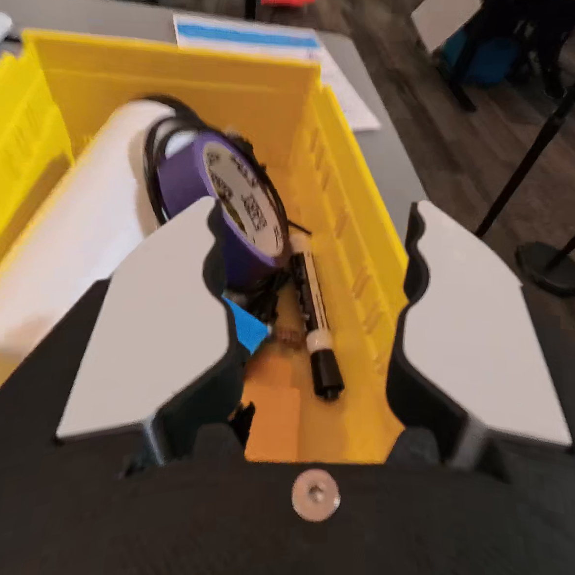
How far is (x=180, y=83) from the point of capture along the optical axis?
288 mm

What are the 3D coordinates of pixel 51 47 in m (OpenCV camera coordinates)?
(-0.162, -0.170, 0.261)

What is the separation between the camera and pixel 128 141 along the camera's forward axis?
234mm

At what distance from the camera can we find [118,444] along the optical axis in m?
0.07

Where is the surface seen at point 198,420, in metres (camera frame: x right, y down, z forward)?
(-0.015, 0.022, 0.075)

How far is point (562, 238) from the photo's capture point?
1528 millimetres

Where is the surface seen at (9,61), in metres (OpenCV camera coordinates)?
(-0.169, -0.142, 0.234)

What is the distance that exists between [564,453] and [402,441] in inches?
0.97

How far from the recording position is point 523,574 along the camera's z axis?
0.159ft

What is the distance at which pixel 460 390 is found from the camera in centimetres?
7.0

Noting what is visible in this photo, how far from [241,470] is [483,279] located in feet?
0.22

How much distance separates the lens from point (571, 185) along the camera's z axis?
175.7 cm

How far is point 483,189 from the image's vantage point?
64.42 inches

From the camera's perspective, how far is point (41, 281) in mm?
177
